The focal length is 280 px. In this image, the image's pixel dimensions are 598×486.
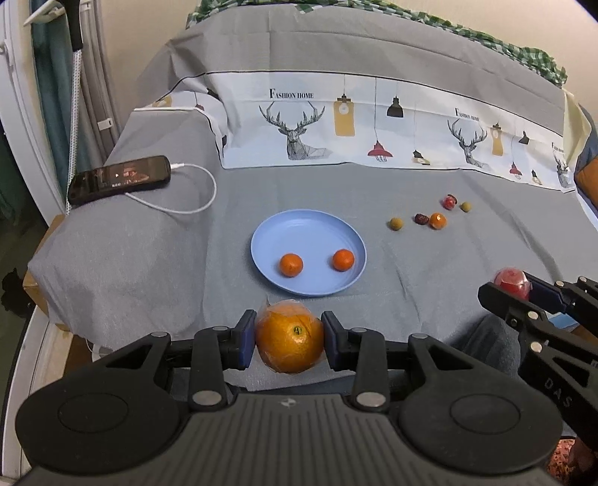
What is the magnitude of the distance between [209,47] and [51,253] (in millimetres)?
668

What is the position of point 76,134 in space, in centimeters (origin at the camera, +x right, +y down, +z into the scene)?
(-60.6, -30.4, 53.8)

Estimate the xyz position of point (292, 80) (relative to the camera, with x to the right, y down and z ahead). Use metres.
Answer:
(-0.017, -0.467, 0.706)

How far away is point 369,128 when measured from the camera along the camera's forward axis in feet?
2.578

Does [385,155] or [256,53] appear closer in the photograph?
[256,53]

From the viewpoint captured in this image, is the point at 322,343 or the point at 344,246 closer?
the point at 322,343

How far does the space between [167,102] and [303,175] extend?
430 millimetres

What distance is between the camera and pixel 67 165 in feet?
2.201

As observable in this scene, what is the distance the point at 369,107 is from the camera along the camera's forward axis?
76.0cm

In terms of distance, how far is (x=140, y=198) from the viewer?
33.9 cm

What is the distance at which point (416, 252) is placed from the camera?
20.50 inches

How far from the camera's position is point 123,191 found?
33.3 cm

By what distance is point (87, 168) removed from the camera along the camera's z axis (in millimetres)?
725

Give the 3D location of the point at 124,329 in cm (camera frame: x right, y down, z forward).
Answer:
(-17.7, 8.7, 23.4)

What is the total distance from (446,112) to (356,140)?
34.9 cm

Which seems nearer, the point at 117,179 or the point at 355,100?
the point at 117,179

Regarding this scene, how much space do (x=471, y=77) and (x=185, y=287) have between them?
1047 millimetres

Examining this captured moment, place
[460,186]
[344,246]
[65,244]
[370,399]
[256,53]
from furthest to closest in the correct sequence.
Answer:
[460,186]
[256,53]
[344,246]
[65,244]
[370,399]

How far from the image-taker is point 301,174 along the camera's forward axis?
0.685 m

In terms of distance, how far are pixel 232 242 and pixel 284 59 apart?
1.817 ft

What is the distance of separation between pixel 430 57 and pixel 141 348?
3.258ft

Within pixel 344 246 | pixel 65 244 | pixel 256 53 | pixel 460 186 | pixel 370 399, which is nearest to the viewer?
pixel 370 399

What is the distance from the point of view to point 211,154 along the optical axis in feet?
1.838
